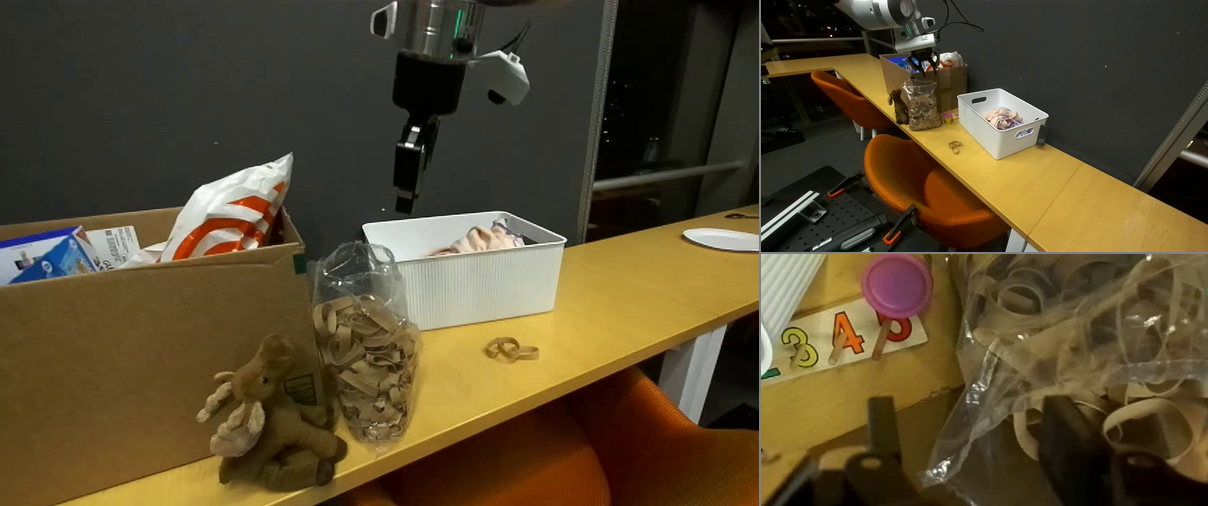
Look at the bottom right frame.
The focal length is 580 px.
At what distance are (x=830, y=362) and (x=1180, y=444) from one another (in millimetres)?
292

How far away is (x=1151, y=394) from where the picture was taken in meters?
0.340

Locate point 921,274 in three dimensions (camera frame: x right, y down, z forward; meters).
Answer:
(-0.044, -0.074, 0.406)

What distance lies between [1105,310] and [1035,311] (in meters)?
0.041

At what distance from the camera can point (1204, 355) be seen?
257mm

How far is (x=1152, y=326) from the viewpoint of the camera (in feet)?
0.920

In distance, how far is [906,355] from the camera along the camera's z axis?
0.501 meters

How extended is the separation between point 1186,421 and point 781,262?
256 millimetres

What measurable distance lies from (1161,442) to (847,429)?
30.8 centimetres

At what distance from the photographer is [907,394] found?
1.715ft

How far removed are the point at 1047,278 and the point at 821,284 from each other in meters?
0.227

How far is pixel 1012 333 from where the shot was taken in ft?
1.003

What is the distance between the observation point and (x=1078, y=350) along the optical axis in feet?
0.924

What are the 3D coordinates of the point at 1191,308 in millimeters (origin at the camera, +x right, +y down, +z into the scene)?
(89, -31, 277)

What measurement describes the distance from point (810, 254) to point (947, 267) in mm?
107

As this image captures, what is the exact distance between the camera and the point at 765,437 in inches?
22.37

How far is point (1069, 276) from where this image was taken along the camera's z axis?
32.0 cm

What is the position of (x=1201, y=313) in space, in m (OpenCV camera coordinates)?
(0.091, -0.029, 0.272)
